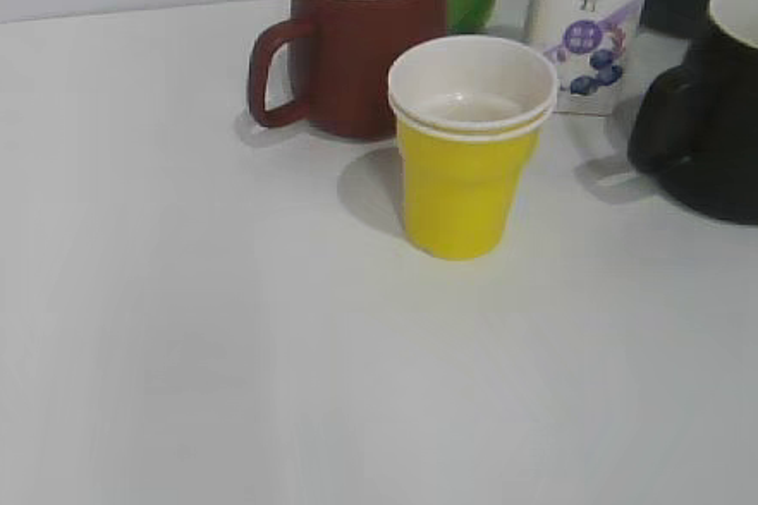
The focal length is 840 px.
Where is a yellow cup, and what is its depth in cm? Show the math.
Location: (473, 98)
Opposite edges: (474, 36), (474, 256)
Span in pixels = 256 - 36 = 220 px
Actual span ≈ 10.0 cm
Depth = focal length * actual span / span in pixels = 840 * 10.0 / 220 = 38.2 cm
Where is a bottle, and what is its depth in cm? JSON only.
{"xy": [585, 24], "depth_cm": 44.5}
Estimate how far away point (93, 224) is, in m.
0.457
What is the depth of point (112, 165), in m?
0.492
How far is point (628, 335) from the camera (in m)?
0.372
